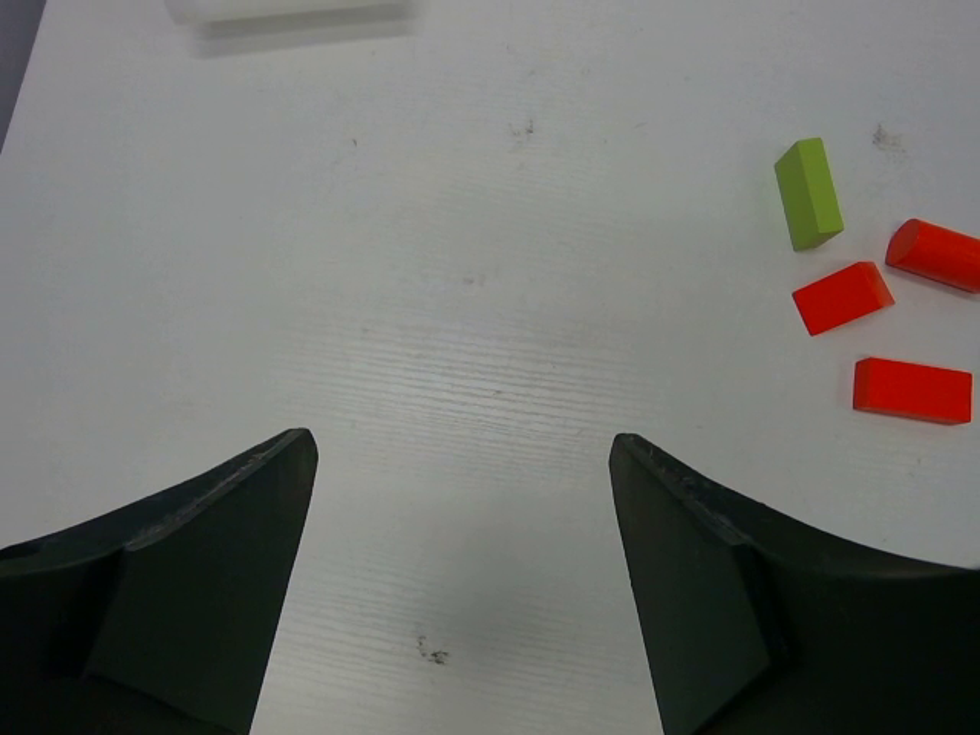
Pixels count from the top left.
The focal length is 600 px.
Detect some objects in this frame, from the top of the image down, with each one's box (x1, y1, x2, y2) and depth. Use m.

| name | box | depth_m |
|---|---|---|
| green rectangular block | [775, 138, 844, 251] | 0.290 |
| red cylinder | [887, 219, 980, 292] | 0.288 |
| red rectangular block | [793, 262, 894, 335] | 0.292 |
| red rectangular block | [853, 357, 972, 424] | 0.286 |

